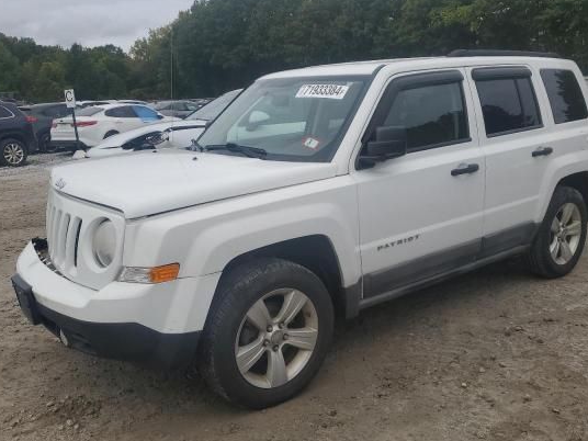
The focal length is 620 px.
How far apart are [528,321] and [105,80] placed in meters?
63.7

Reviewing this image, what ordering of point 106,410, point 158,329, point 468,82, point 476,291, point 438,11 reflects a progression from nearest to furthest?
point 158,329 < point 106,410 < point 468,82 < point 476,291 < point 438,11

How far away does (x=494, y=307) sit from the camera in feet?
15.5

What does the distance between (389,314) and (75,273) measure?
2411mm

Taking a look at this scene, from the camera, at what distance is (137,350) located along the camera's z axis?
9.69 feet

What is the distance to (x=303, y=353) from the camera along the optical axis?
3.48 meters

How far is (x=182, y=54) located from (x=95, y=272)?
859 centimetres

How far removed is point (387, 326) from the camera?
4.47m

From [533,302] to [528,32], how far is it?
89.2 feet

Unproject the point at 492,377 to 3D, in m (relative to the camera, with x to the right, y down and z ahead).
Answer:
(1.17, 0.93, 3.64)

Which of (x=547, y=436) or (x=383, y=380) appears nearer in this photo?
(x=547, y=436)

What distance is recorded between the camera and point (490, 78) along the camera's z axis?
450cm

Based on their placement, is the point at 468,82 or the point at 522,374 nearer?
the point at 522,374

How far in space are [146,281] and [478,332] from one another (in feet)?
8.05

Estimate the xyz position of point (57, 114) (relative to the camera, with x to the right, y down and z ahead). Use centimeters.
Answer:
(-736, -329, 1933)

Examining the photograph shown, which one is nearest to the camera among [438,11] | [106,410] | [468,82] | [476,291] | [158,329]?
[158,329]

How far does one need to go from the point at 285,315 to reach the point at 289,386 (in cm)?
41

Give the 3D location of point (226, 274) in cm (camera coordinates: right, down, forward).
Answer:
(-35, 28, 319)

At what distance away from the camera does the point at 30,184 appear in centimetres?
1210

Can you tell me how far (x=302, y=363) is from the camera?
11.3 feet

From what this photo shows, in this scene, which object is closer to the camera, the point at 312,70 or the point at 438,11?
the point at 312,70

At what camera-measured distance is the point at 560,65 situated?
5183mm

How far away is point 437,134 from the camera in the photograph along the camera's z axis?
4113 millimetres
